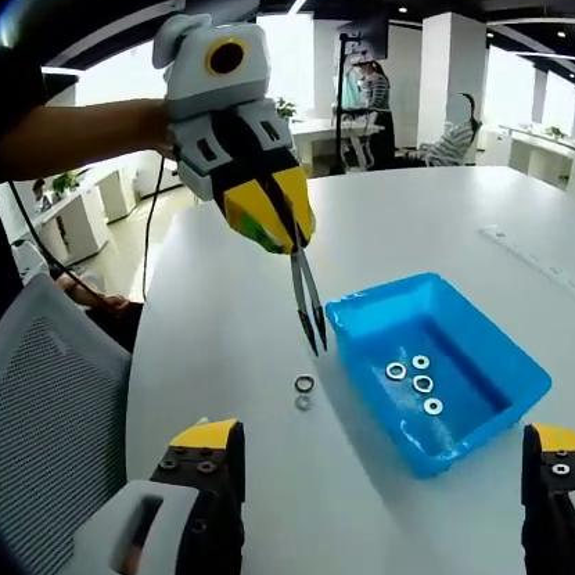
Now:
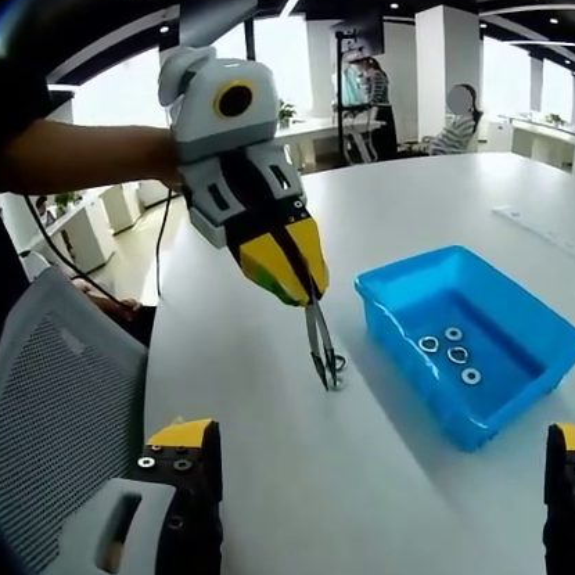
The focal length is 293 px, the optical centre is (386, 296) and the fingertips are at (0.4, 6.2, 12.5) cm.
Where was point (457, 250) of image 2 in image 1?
[432, 277]
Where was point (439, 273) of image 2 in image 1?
[413, 300]
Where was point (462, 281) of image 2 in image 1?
[435, 309]
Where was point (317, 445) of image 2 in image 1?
[283, 463]
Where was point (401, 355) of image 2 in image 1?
[366, 382]
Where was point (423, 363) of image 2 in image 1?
[385, 391]
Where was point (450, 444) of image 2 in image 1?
[410, 472]
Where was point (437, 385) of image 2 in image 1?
[398, 414]
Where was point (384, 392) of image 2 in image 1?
[348, 416]
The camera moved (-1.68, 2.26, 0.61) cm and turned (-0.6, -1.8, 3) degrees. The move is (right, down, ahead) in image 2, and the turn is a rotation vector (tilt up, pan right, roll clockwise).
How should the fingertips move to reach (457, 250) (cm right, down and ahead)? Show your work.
Match in image 1: (432, 277)
Lens distortion: too large to triangulate
Depth ≈ 29.1 cm
Right of the camera ≈ 7.3 cm
Down from the camera ≈ -4.7 cm
From the fingertips = (right, down, depth) - fingertips = (7.3, -4.7, 29.1) - (0.4, 6.2, 12.5) = (6.9, -10.9, 16.6) cm
Between the fingers? no
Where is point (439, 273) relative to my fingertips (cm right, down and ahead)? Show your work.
Match in image 1: (413, 300)
Lens distortion: small
Without the rotation = (413, 300) rotated by (0.6, 1.8, -3) degrees = (422, 295)
Parallax in y = 295 - 273 = 22 px
Pixels from centre = 295 - 296 = -1 px
Depth = (focal length × move down - pixels from centre × move ahead) / parallax = (293 × 2.26 - (-1) × 0.61) / 22 = (662.18 - (-0.61)) / 22 = 662.79 / 22 = 30.1 cm
Right of the camera = (x - centre x) × depth / focal length = (439 - 386) × 30.1 / 293 = 5.4 cm
Down from the camera = (y - centre y) × depth / focal length = (273 - 296) × 30.1 / 293 = -2.4 cm
From the fingertips = (right, down, depth) - fingertips = (5.4, -2.4, 30.1) - (0.4, 6.2, 12.5) = (5.0, -8.6, 17.6) cm
Between the fingers? no
